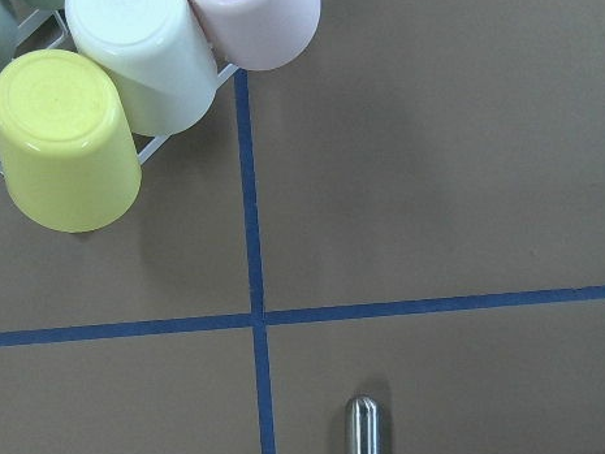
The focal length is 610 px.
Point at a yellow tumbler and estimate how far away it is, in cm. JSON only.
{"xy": [64, 137], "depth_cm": 28.3}
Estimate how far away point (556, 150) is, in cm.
45.4
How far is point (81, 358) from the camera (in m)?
0.43
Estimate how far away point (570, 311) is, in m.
0.44
